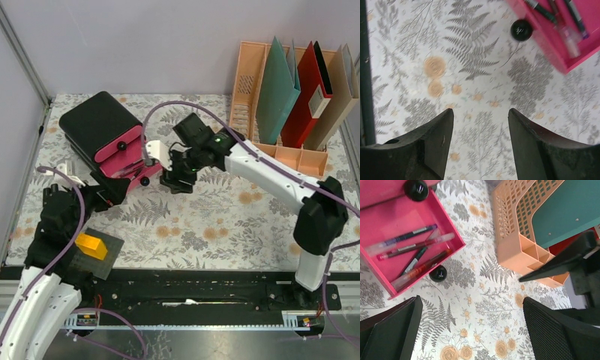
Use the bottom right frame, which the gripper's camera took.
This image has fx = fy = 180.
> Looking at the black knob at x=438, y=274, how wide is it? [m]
roughly 0.03 meters
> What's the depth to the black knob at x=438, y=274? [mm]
Somewhere near 290 millimeters.
